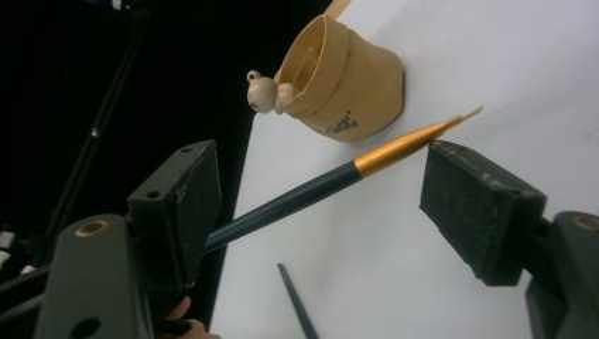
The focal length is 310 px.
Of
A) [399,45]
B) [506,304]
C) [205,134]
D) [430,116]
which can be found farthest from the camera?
[205,134]

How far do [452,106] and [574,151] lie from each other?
0.073 meters

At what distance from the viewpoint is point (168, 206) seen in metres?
0.073

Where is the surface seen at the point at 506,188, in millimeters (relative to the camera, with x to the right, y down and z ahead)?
(46, 4, 67)

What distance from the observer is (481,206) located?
7.3 cm

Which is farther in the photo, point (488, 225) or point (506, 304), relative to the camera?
point (506, 304)

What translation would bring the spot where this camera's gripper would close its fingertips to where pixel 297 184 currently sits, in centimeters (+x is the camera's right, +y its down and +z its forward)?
(-1.1, 1.1, 24.1)

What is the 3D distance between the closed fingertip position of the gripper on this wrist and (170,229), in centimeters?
5.6

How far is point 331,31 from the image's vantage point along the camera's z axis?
198 mm

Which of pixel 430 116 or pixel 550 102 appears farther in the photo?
pixel 430 116

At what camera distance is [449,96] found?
19.3 centimetres

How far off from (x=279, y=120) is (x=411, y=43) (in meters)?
0.265

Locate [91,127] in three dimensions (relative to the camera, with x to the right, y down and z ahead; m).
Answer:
(-0.703, -0.140, 1.031)

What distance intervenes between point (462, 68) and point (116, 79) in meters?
1.221

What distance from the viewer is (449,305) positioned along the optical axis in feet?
0.502

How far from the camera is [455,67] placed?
196 mm

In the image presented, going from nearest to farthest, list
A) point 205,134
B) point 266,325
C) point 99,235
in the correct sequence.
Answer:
point 99,235, point 266,325, point 205,134

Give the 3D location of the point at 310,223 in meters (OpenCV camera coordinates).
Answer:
(0.011, 0.053, 0.300)

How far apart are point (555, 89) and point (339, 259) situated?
172mm

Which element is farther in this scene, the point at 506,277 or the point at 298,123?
the point at 298,123

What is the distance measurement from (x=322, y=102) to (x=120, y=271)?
0.175 m

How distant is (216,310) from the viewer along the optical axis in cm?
46.7

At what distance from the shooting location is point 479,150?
16.4 cm

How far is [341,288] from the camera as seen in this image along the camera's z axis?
231mm

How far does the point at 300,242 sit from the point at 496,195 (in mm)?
251

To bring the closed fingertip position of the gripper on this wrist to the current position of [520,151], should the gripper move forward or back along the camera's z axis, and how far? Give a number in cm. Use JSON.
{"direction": "forward", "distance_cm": 3.3}

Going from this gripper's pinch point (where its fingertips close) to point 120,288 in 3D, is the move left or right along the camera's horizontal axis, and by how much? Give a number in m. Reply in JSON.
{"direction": "left", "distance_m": 0.040}
